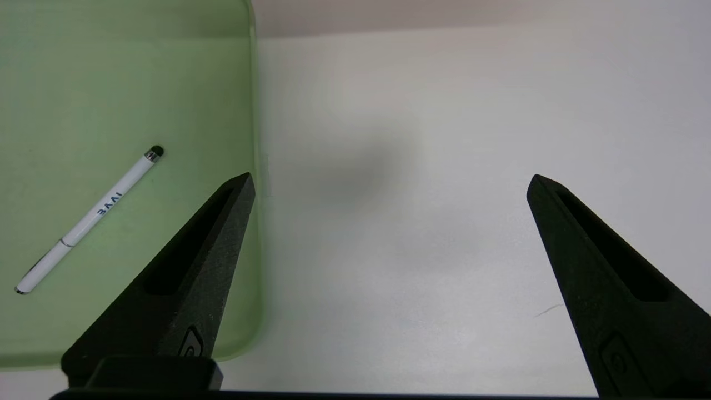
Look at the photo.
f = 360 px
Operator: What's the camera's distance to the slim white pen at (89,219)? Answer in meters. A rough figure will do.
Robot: 0.25m.
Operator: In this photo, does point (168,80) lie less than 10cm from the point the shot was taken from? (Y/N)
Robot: N.
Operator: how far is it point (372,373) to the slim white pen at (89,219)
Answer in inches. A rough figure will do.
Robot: 9in.
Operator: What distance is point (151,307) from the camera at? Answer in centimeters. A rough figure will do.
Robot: 7cm.
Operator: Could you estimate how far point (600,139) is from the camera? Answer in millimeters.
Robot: 261mm.
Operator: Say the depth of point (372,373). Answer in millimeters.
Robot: 254mm.
